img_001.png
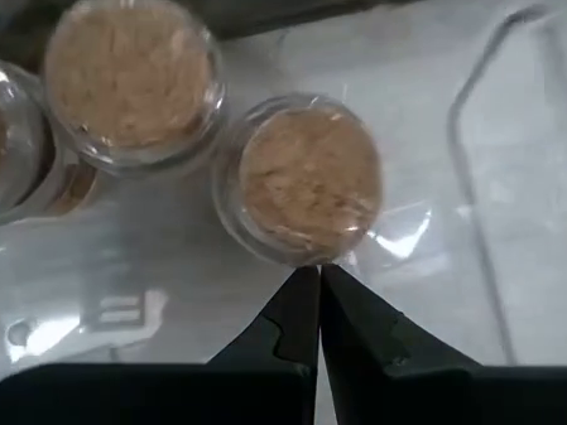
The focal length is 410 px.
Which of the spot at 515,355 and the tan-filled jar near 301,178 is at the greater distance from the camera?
spot at 515,355
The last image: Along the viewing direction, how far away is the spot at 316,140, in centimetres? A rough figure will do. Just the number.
9
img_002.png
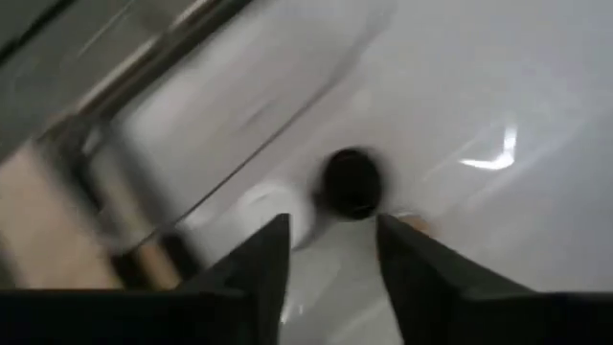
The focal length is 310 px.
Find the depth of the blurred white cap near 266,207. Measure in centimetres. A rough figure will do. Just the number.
30
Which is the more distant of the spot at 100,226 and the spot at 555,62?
spot at 100,226
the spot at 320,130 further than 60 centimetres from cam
no
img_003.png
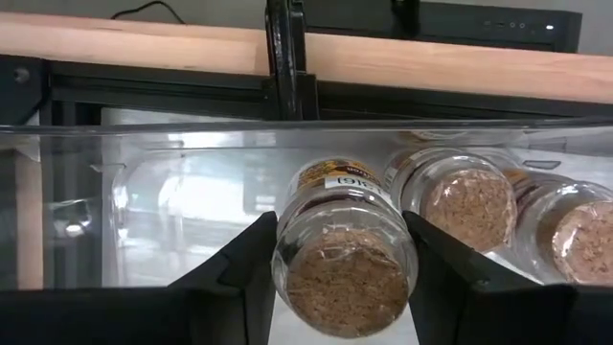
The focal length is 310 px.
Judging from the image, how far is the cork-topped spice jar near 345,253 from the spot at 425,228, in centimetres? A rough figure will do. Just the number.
3
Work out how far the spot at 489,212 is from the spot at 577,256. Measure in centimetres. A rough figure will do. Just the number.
3
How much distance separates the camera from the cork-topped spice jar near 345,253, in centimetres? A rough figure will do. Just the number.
7
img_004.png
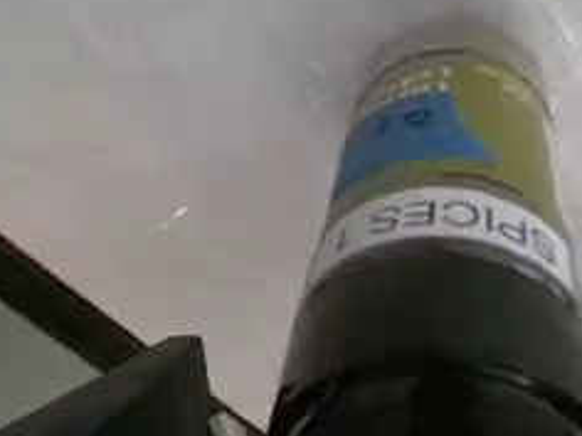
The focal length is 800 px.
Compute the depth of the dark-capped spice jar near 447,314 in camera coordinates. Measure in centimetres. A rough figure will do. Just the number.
10
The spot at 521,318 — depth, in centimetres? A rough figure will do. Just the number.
10
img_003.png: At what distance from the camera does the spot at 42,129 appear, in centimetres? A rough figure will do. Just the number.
15
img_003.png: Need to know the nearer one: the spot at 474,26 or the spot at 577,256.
spot at 577,256
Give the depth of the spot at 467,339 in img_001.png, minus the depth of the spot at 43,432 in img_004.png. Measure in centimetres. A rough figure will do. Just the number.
9
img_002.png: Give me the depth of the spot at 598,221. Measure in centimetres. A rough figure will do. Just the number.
25
